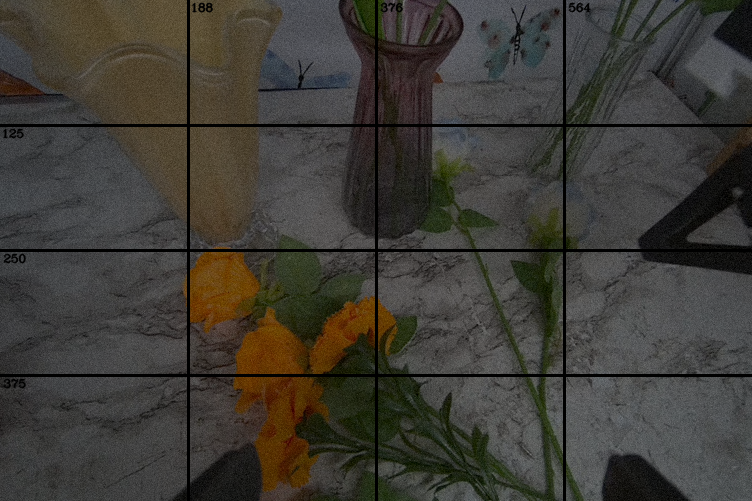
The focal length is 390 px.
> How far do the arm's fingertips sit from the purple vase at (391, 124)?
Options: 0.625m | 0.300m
0.300m
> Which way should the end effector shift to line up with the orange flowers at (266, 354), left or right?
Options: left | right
left
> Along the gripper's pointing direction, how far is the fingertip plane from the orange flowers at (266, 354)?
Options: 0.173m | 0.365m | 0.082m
0.173m
